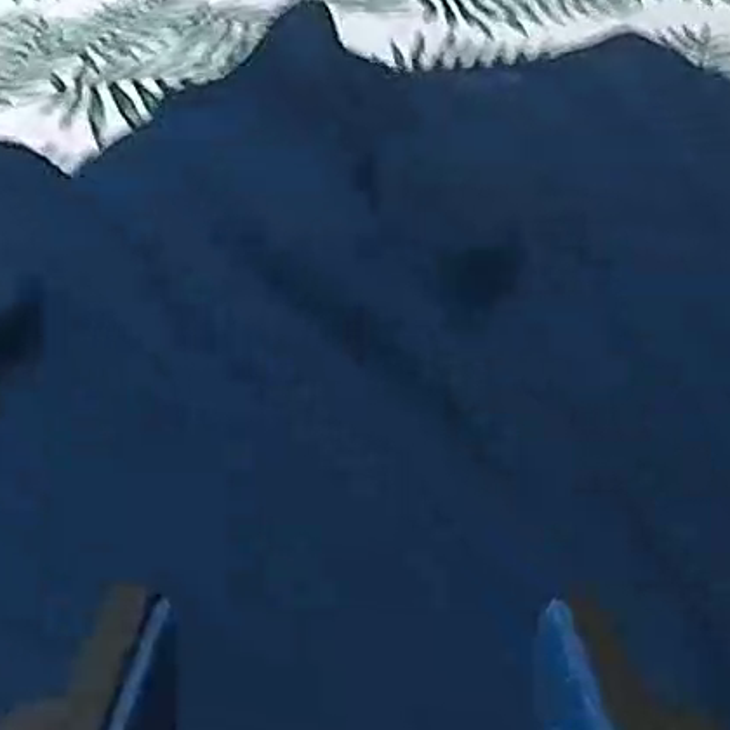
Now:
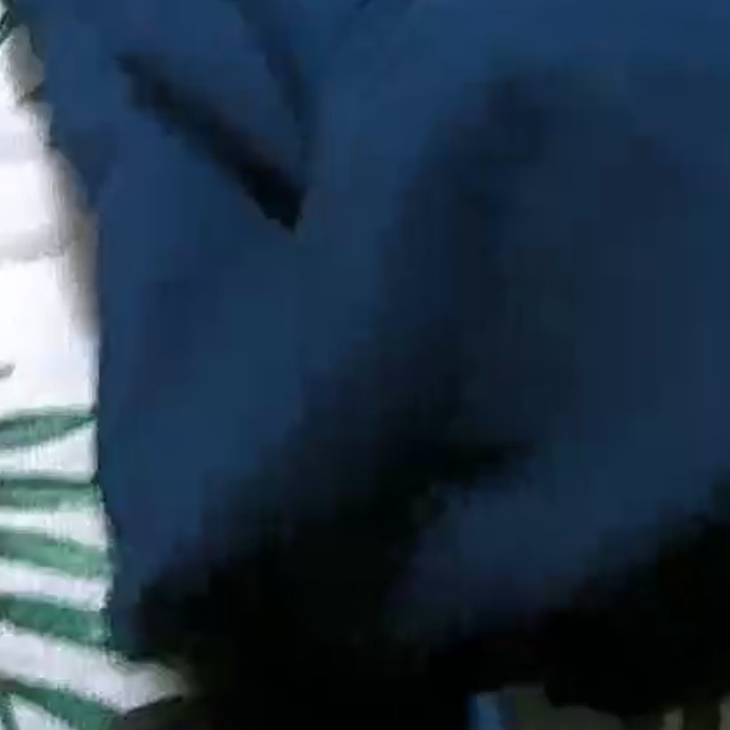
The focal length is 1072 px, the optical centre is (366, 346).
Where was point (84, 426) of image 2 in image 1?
out of view
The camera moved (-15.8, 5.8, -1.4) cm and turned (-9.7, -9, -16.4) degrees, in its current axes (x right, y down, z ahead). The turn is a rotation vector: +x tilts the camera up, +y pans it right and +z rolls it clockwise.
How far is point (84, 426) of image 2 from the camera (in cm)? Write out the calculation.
Same point in image 1: out of view, so can't triangulate
Depth by eye ~ 16.2 cm
